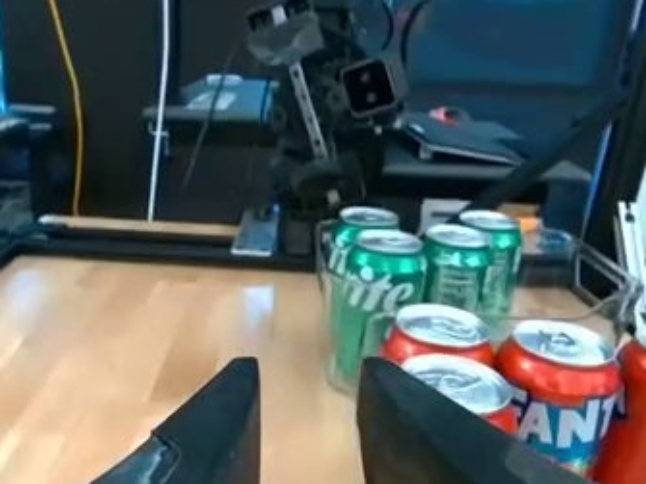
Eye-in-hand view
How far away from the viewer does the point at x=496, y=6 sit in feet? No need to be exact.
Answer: About 11 feet
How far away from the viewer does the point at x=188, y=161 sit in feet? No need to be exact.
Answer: About 4 feet
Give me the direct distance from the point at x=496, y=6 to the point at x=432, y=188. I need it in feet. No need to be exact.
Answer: About 8 feet
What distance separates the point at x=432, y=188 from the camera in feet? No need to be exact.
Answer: About 4 feet
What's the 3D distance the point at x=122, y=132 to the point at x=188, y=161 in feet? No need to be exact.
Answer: About 6 feet
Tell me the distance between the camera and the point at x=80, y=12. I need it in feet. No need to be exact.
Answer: About 9 feet
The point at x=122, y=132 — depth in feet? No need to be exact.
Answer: About 10 feet
